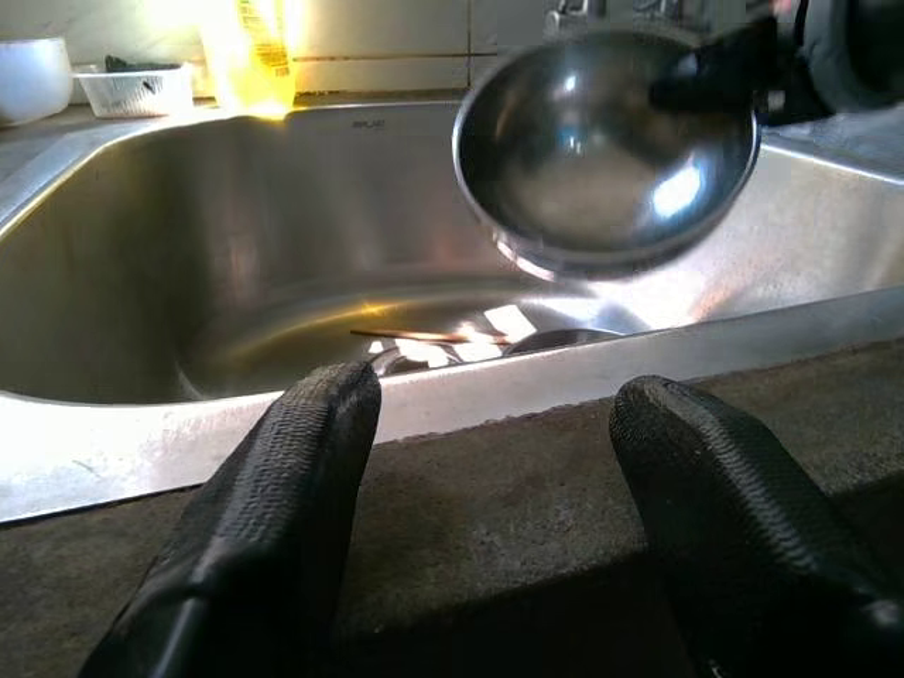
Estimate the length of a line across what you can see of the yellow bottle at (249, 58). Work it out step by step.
Physical size ≈ 7.0 cm
Edges: (206, 58), (290, 58)
Apparent size = 290 - 206 = 84 px
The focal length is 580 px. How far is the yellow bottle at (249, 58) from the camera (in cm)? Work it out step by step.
Depth = focal length · physical size / apparent size = 580 · 7.0 / 84 = 48.3 cm
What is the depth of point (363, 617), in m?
0.08
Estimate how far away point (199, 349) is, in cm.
48.4
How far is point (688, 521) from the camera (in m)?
0.08
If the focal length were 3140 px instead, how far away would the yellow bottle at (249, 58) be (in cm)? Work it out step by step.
Depth = focal length · physical size / apparent size = 3140 · 7.0 / 84 = 261.7 cm
